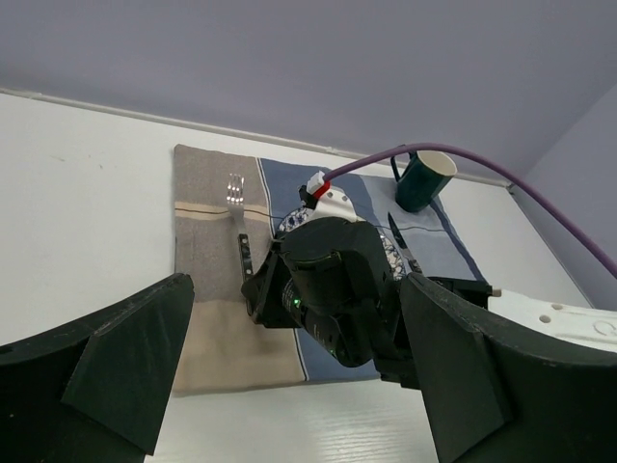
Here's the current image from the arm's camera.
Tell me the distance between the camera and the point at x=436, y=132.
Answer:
Looks like 84.2 cm.
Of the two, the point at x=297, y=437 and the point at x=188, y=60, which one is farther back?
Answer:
I think the point at x=188, y=60.
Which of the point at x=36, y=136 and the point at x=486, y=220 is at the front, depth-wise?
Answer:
The point at x=36, y=136 is nearer the lens.
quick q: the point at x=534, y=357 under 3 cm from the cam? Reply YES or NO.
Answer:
NO
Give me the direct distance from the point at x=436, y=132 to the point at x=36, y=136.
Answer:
Roughly 75.0 cm.
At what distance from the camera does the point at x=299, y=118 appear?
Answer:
Somewhere near 75.6 cm.
